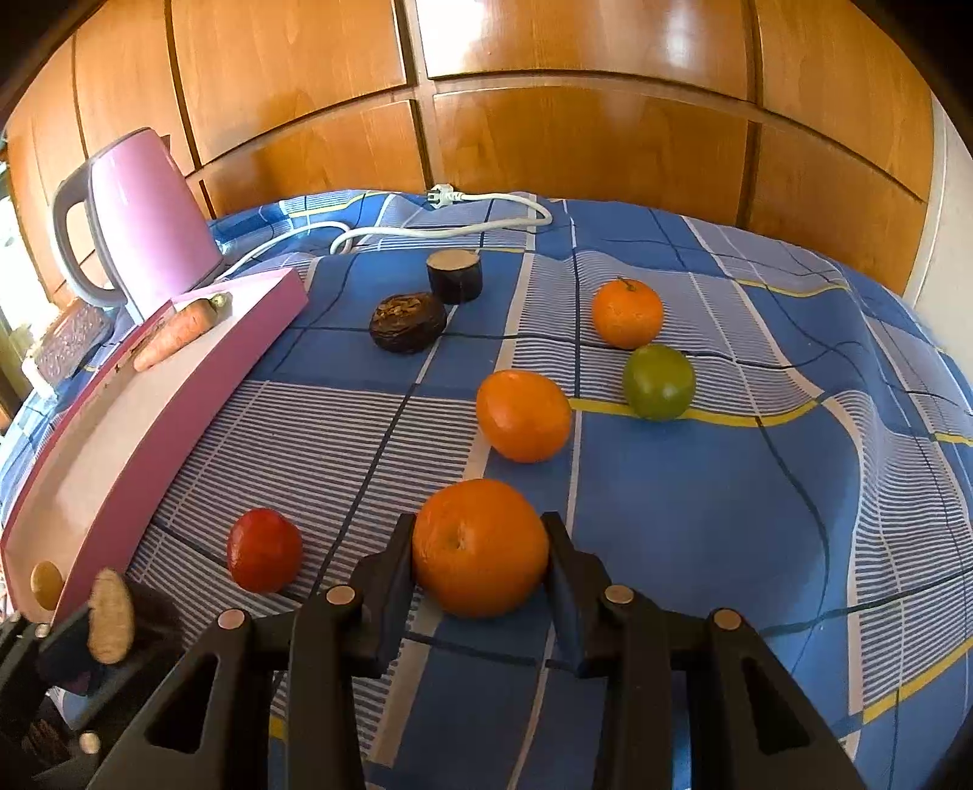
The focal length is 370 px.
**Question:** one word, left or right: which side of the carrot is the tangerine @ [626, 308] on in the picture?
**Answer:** right

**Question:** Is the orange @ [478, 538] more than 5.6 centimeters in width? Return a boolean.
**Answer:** false

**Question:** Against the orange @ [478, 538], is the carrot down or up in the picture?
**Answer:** up

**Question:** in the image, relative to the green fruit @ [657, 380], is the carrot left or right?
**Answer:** left

